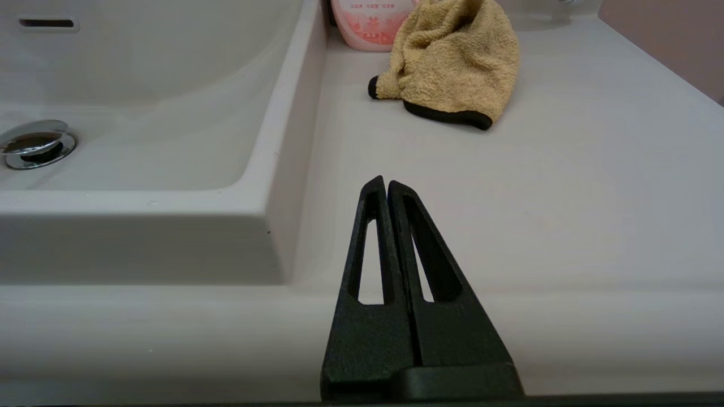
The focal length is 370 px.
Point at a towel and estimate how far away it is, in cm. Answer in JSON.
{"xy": [451, 75], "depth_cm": 31.9}
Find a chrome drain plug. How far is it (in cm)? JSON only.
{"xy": [36, 143], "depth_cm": 37.5}
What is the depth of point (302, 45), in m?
0.293
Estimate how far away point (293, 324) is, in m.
0.181
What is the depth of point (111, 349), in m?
0.177
